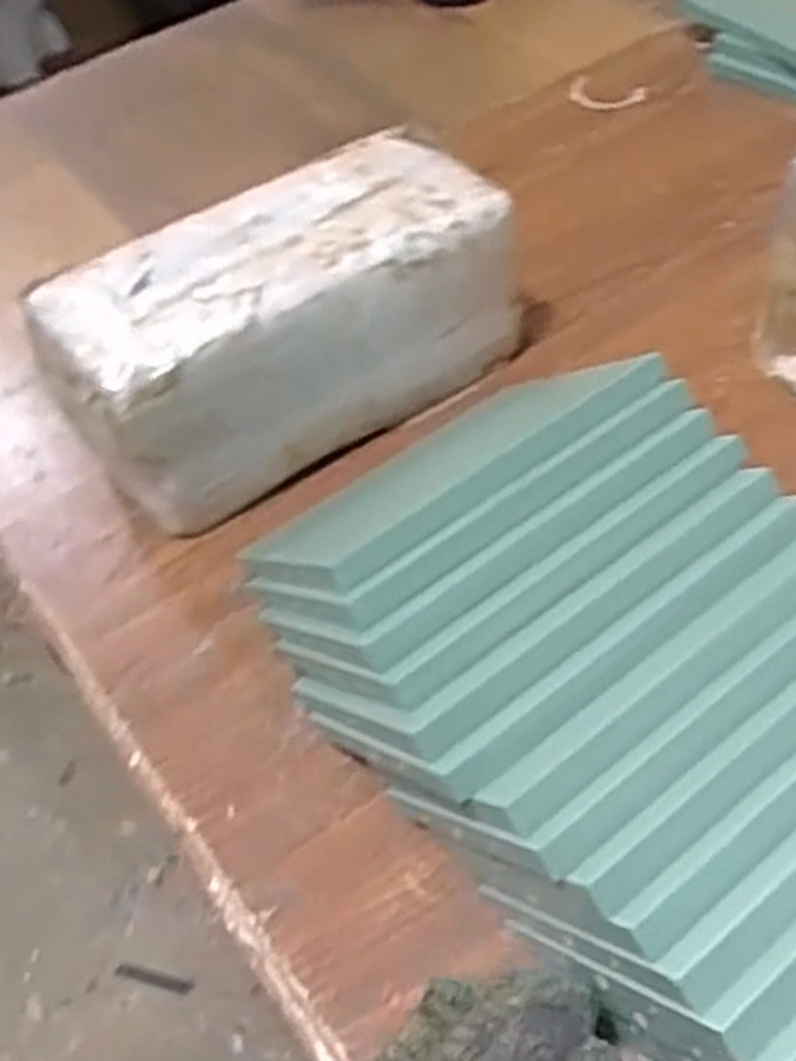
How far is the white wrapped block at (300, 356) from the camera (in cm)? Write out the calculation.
Edge pixels: (69, 424), (512, 202)
Physical span ≈ 25.5 cm
Apparent span = √((512 - 69)² + (424 - 202)²) = 496 px
Focal length ≈ 1100 px
Distance from the camera = focal length · physical span / apparent span = 1100 · 25.5 / 496 = 56.6 cm
